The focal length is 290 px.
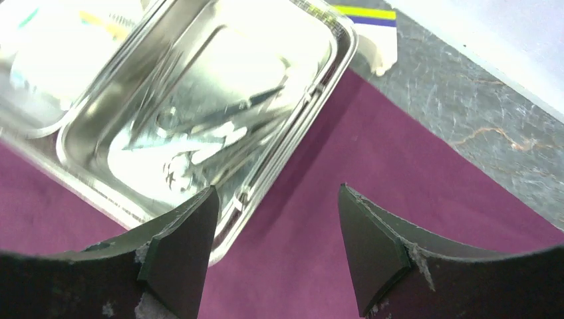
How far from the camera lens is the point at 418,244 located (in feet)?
0.251

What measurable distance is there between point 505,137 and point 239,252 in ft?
1.101

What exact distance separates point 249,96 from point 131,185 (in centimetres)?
14.8

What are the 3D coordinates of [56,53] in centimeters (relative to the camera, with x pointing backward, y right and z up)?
(-26.6, -21.0, 10.0)

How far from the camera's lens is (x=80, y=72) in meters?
0.265

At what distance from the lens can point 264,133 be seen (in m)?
0.302

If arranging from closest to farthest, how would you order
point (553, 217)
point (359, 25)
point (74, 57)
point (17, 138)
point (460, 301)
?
point (460, 301) → point (17, 138) → point (74, 57) → point (359, 25) → point (553, 217)

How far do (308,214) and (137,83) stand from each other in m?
0.222

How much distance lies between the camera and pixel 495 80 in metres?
0.348

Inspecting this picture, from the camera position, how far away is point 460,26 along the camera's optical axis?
0.343m

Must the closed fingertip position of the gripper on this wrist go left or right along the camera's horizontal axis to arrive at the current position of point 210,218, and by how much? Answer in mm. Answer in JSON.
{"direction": "left", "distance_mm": 31}

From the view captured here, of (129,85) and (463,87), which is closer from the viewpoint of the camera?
(129,85)

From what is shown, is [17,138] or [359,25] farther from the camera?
[359,25]

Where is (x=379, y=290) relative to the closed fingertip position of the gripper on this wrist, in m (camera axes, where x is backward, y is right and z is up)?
(0.060, 0.032, -0.024)

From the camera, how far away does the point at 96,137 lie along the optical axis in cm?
27.8

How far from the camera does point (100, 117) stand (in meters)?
0.273

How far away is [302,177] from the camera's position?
30.4 centimetres

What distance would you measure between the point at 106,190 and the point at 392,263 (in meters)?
0.239

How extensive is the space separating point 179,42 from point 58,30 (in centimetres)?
10.8

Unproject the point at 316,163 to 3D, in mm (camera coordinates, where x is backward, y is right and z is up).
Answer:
(-308, 38, -3)

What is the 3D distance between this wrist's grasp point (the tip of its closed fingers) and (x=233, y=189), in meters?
0.149

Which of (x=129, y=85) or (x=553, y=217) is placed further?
(x=553, y=217)

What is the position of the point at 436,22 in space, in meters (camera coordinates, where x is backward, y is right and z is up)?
(-0.349, 0.191, 0.168)

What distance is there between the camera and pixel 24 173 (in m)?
0.274

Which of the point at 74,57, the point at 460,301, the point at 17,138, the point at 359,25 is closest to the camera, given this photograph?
the point at 460,301

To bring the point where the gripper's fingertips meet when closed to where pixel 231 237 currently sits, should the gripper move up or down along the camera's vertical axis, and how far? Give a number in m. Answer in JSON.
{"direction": "down", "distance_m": 0.042}

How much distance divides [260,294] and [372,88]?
25.2cm
